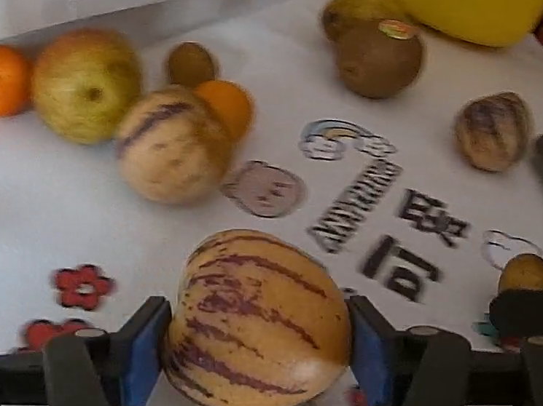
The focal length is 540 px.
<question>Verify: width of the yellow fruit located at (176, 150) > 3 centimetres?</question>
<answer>yes</answer>
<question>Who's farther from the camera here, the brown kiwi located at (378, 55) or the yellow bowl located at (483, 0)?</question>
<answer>The yellow bowl, it's more distant.</answer>
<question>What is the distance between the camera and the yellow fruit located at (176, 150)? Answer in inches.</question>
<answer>Its depth is about 7.7 inches.</answer>
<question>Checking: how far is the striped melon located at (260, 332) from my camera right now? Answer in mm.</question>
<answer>Estimated at 122 millimetres.</answer>
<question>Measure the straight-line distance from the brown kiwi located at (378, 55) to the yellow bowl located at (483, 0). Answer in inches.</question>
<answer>Estimated: 7.1 inches.</answer>
